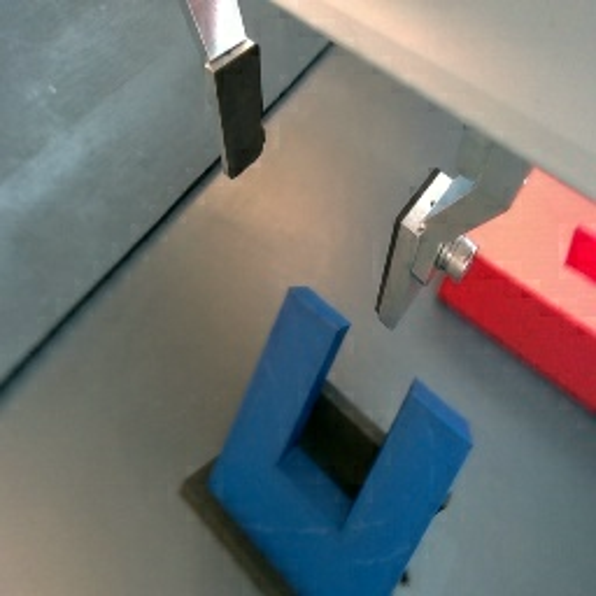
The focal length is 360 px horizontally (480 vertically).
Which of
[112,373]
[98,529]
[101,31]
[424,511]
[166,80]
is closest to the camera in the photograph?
[424,511]

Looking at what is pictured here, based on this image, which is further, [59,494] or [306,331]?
[59,494]

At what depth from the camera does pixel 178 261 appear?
0.307m

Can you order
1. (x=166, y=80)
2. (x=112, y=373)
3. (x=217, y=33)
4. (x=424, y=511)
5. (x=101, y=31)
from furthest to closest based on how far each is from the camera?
1. (x=166, y=80)
2. (x=101, y=31)
3. (x=112, y=373)
4. (x=424, y=511)
5. (x=217, y=33)

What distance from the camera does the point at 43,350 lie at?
0.891ft

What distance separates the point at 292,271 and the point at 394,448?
0.161m

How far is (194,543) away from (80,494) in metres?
0.079

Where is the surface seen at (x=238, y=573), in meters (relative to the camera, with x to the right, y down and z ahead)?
(-0.032, 0.124, 0.215)

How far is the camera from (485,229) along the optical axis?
0.844 feet

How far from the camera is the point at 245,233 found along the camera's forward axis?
1.052 ft

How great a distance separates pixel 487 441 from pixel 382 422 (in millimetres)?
73

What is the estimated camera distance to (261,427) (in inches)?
7.55

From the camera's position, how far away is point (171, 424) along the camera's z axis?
251 mm

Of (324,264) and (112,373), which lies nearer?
(112,373)

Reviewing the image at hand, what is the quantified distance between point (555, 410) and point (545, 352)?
1.33 inches

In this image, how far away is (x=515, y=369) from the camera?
273mm

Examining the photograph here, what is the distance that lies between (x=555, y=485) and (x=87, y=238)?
363 millimetres

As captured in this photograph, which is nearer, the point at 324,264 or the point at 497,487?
the point at 497,487

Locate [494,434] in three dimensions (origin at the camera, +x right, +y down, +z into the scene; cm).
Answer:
(14.3, 7.2, 25.3)

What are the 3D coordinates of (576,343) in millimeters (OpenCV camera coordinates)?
(188, 23, 237)

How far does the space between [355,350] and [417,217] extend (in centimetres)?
17.4

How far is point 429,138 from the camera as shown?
1.232 feet

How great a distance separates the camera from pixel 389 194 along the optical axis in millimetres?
343
